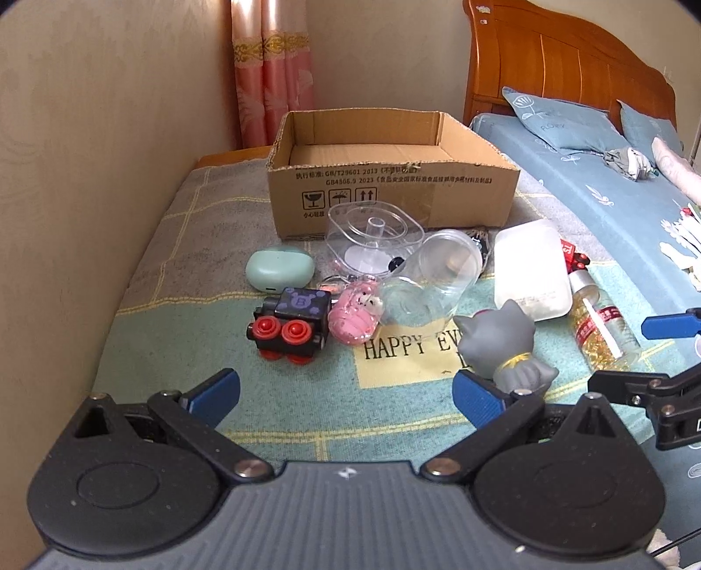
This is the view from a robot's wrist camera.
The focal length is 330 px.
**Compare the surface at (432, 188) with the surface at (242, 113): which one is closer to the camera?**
the surface at (432, 188)

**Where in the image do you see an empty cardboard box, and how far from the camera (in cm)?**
(394, 175), 28.3cm

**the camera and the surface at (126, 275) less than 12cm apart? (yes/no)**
no

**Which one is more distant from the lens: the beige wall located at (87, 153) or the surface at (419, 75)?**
the surface at (419, 75)

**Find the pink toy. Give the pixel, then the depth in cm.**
(355, 317), 22.4cm

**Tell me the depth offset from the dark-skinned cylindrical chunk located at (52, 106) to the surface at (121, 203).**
not in this picture

